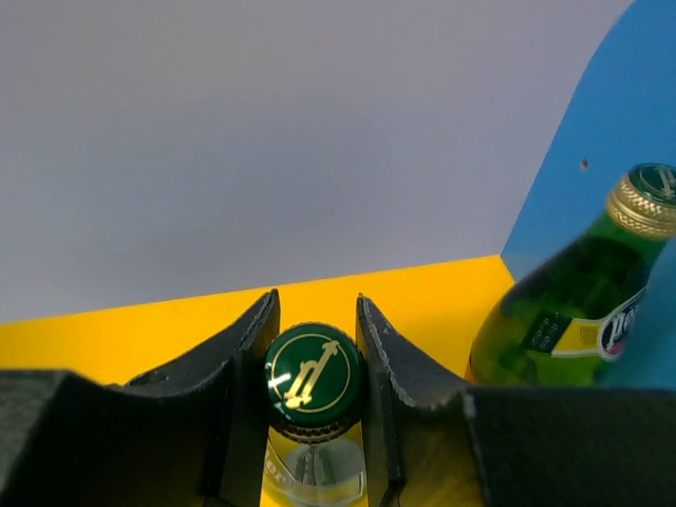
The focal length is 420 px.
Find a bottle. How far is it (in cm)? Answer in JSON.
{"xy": [557, 330], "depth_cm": 19.2}
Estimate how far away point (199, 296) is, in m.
0.344
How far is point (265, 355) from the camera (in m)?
0.105
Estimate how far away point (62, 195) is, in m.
0.266
